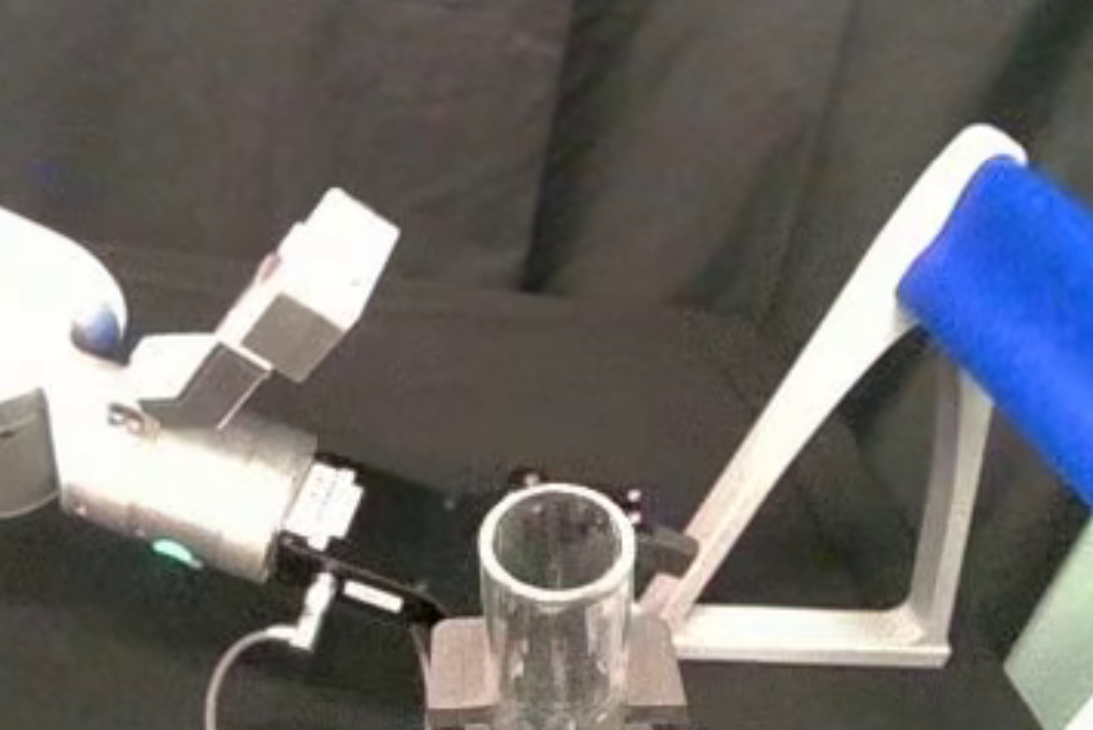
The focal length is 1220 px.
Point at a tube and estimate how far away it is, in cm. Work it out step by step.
Position in the image: (555, 549)
Opposite edges: (497, 693), (623, 693)
Size in the image = 623 − 497 = 126 px
True size ≈ 1.6 cm
Depth = focal length × true size / size in the image = 1220 × 1.6 / 126 = 15.5 cm
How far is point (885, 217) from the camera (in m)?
0.879
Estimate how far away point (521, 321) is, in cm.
85.5
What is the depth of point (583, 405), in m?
0.772
